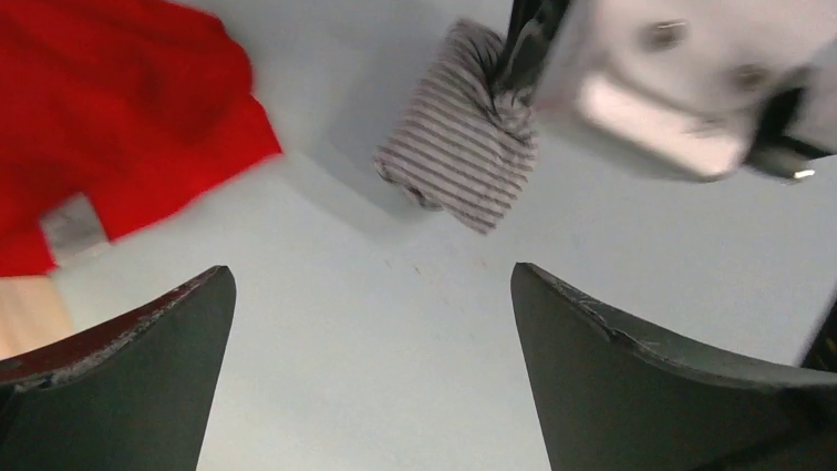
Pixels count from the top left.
Compared with the fingertips, the red cloth at [79, 80] sits off to the side by 16 cm left.
Along the camera's viewing axis, the red cloth at [79, 80] is 26 cm out.
Along the tool axis, the grey striped underwear at [457, 155] sits beyond the tool tip by 10 cm.
The left/right gap between the gripper fingers and the grey striped underwear at [457, 155] measures 4 cm right.
